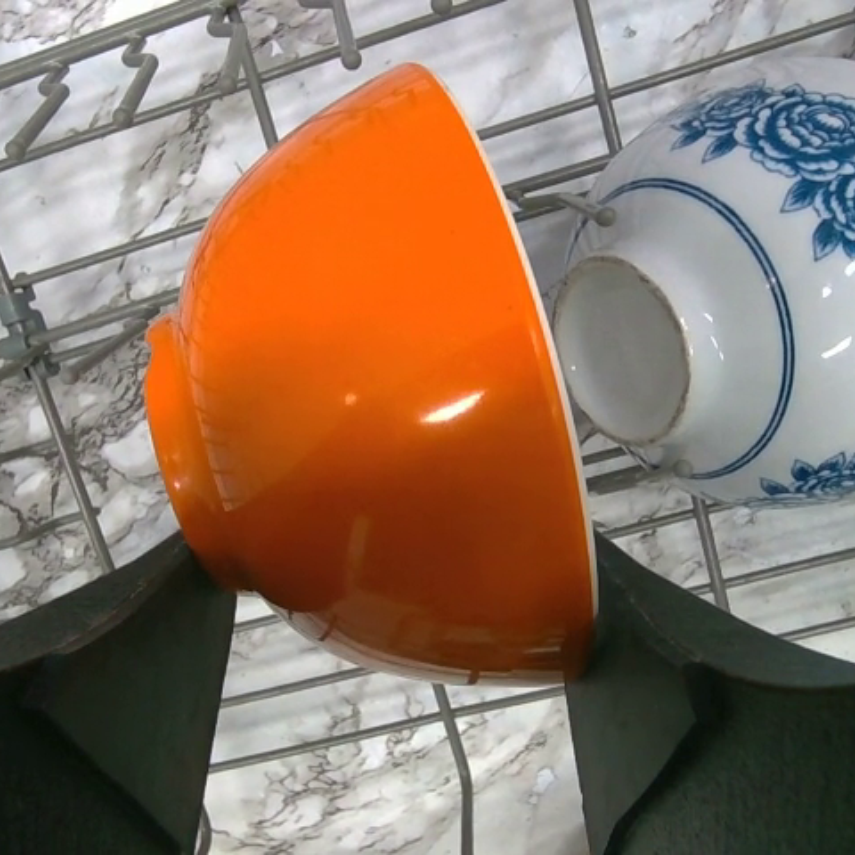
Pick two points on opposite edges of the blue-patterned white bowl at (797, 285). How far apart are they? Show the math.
Physical span ≈ 10.5 cm
Edges: (772, 61), (772, 503)
Span in the image = 503 - 61 = 442 px
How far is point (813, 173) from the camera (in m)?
0.138
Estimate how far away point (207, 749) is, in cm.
12.2
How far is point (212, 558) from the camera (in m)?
0.110
